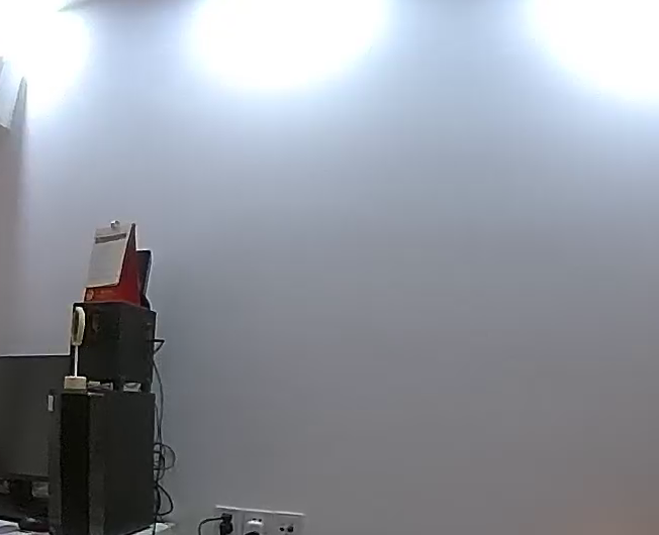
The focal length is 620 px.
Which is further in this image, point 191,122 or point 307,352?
point 191,122

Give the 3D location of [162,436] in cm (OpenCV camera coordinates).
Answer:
(-46.8, 45.3, 164.0)

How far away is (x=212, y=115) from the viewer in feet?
6.082

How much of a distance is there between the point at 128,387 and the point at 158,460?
280 mm

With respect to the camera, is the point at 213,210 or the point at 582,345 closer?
the point at 582,345

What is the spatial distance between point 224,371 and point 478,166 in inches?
34.72

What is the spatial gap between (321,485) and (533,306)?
71.4 centimetres

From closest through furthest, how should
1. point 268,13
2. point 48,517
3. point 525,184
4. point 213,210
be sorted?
point 48,517 → point 525,184 → point 213,210 → point 268,13

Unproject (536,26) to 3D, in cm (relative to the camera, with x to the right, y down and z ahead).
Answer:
(60.3, -76.8, 174.3)

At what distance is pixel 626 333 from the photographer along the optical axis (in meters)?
1.480

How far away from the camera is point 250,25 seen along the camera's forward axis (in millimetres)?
1920

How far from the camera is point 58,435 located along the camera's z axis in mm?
1330

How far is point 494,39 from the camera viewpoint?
1752 mm

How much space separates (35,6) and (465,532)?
2.375m

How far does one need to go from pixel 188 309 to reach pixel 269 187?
407mm

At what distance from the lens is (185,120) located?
1.870 m

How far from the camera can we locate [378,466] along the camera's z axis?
59.49 inches

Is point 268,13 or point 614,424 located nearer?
point 614,424

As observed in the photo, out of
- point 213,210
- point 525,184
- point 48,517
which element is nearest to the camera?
point 48,517

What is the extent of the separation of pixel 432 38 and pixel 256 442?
4.185ft

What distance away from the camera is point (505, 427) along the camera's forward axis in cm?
147.7

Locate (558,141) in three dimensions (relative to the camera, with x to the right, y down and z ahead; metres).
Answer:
(0.620, -0.374, 1.639)

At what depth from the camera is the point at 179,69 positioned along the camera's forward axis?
6.331ft
